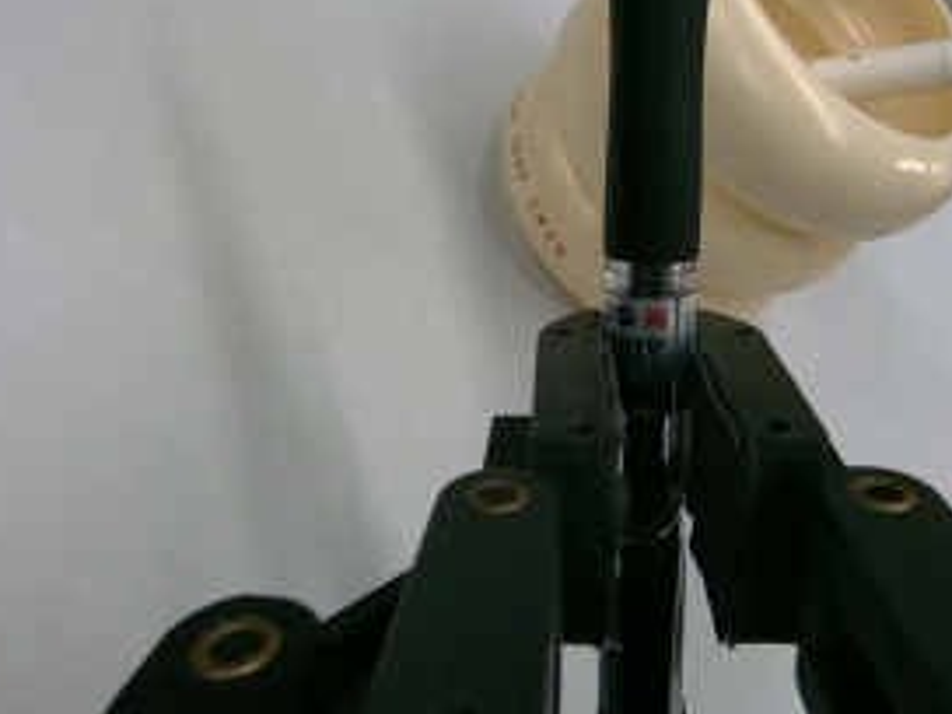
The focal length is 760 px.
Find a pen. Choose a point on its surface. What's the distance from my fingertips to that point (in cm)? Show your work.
Where the fingertips would meet: pixel (639, 369), depth ~ 11.2 cm
Pen: pixel (649, 187), depth ~ 8.7 cm
Forward = object depth - fingertip depth = 8.7 - 11.2 = -2.5 cm
Right of the fingertips ~ -0.1 cm
Down from the fingertips ~ -2.2 cm
Total distance = sqrt(forward**2 + right**2 + down**2) = sqrt((-2.5)**2 + (-0.1)**2 + (-2.2)**2) = 3.3 cm
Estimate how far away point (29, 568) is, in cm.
13.9
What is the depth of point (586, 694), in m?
0.177
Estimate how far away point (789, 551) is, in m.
0.076
